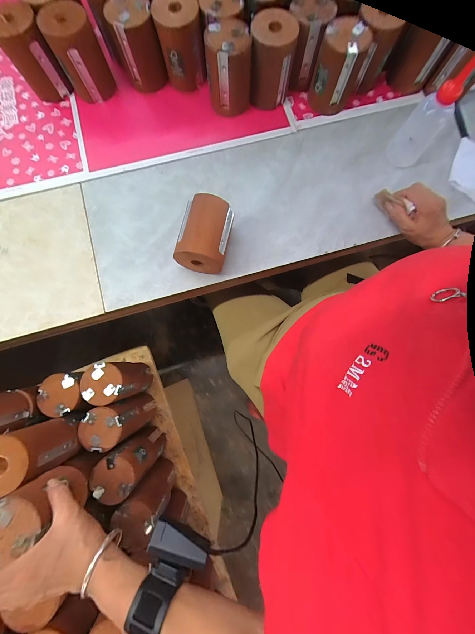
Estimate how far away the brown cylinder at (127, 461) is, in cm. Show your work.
Opposite edges: (156, 426), (95, 499)
Real size ≈ 20.5 cm
Apparent size = √((156 − 95)² + (499 − 426)²) = 95 px
Focal length ≈ 240 px
Distance from the camera = focal length × real size ÷ apparent size = 240 × 20.5 ÷ 95 = 51.8 cm
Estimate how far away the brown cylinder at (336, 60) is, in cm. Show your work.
Opposite edges: (355, 17), (318, 114)
Real size ≈ 19.5 cm
Apparent size = √((355 − 318)² + (114 − 17)²) = 104 px
Distance from the camera = focal length × real size ÷ apparent size = 240 × 19.5 ÷ 104 = 45.0 cm
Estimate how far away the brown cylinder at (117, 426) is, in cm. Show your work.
Opposite edges: (80, 444), (151, 396)
Real size ≈ 19.0 cm
Apparent size = √((151 − 80)² + (444 − 396)²) = 86 px
Distance from the camera = focal length × real size ÷ apparent size = 240 × 19.0 ÷ 86 = 53.0 cm
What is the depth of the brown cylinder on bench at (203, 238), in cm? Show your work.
Opposite edges: (213, 194), (194, 271)
Real size ≈ 13.1 cm
Apparent size = √((213 − 194)² + (271 − 194)²) = 79 px
Distance from the camera = focal length × real size ÷ apparent size = 240 × 13.1 ÷ 79 = 39.8 cm
